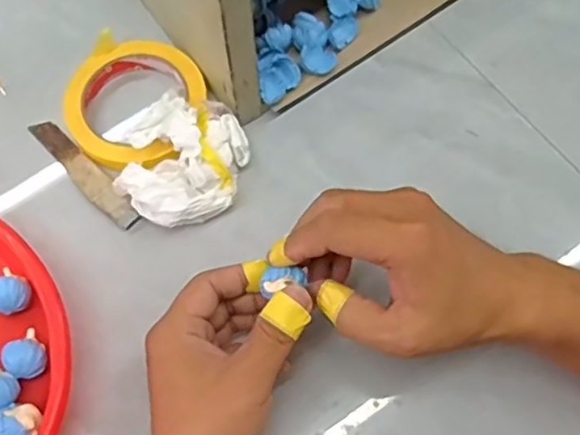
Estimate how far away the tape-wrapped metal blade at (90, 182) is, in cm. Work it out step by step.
Opposite edges: (40, 123), (131, 228)
True span ≈ 10.3 cm
Span in the image = √((131 − 40)² + (228 − 123)²) = 139 px
Focal length ≈ 640 px
Distance from the camera = focal length × true span ÷ span in the image = 640 × 10.3 ÷ 139 = 47.4 cm
